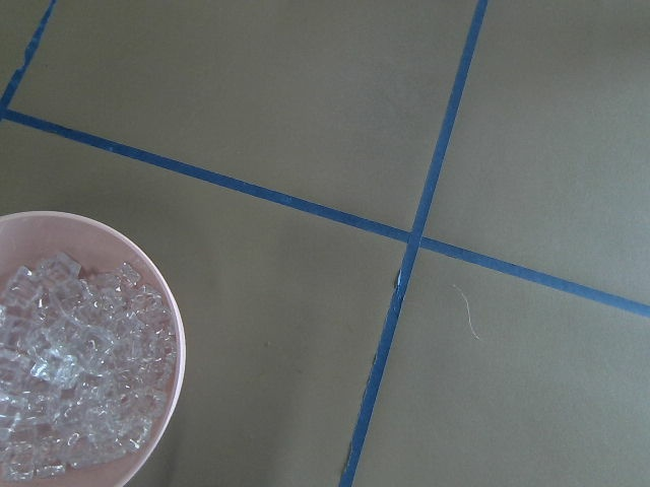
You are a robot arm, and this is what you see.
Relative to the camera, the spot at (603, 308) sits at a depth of 41.0 cm.
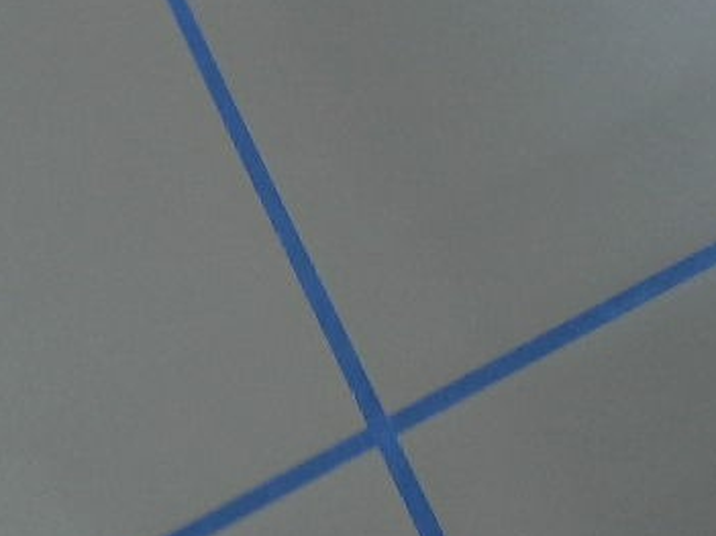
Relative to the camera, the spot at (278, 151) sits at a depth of 48.1 cm.
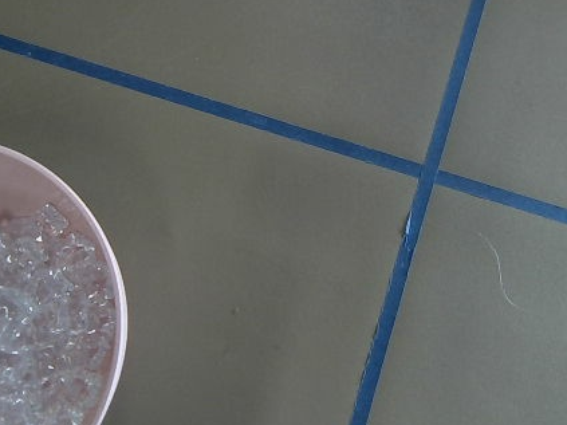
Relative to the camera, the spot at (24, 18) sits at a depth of 43.7 cm.
